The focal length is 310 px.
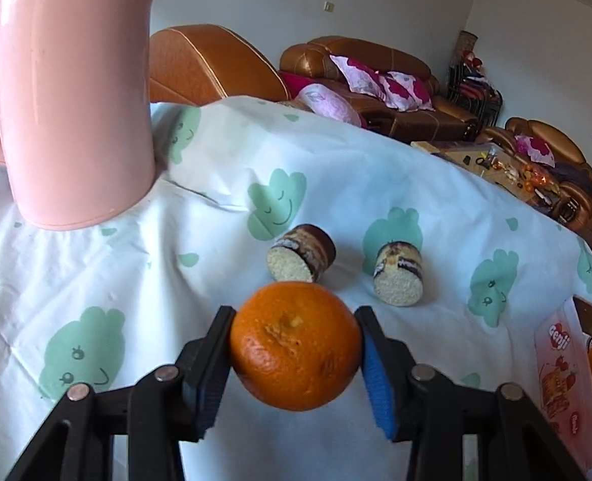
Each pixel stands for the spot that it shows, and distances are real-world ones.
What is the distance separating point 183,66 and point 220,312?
1.196m

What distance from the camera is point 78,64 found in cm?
13.4

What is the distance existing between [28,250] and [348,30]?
308.0cm

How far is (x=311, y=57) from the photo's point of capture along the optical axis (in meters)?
2.101

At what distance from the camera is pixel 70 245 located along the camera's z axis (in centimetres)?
17.7

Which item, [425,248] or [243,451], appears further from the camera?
[425,248]

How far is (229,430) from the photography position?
0.117m

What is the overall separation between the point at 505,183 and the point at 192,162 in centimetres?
176.0

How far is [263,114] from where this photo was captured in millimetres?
254

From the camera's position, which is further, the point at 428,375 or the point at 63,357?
the point at 63,357

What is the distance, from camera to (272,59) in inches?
88.15

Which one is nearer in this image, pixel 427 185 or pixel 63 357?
pixel 63 357

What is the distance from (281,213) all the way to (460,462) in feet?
0.686

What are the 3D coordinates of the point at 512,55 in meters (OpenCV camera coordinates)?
(2.938, -2.484, 2.840)

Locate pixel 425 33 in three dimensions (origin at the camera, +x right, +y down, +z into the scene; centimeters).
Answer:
(158.9, -252.3, 290.1)

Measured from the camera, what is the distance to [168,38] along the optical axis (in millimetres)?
1007

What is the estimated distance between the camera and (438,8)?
2.737 meters

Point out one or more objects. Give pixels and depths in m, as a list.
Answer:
- tablecloth (52,275): 0.153 m
